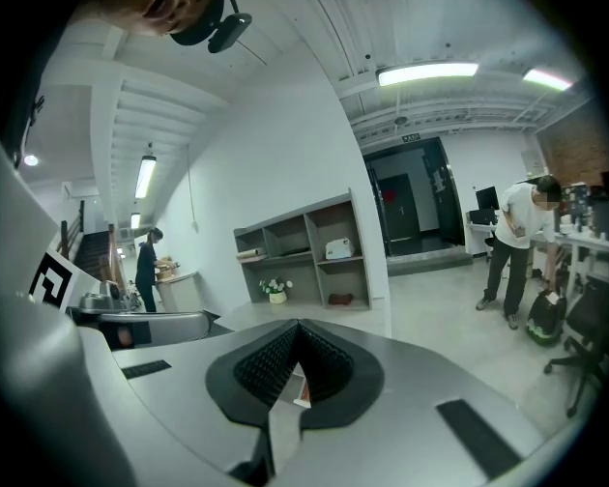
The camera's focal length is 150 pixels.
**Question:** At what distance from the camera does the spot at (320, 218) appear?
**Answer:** About 0.85 meters.

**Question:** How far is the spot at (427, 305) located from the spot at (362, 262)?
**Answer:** About 1.58 meters.

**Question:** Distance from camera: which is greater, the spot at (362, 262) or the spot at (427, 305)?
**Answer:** The spot at (427, 305).

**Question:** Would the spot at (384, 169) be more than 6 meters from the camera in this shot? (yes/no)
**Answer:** No.

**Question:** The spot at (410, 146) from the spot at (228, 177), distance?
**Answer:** About 3.74 meters.

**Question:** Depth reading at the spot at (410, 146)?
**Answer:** About 2.56 meters.

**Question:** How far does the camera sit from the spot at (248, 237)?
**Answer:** About 1.09 meters.

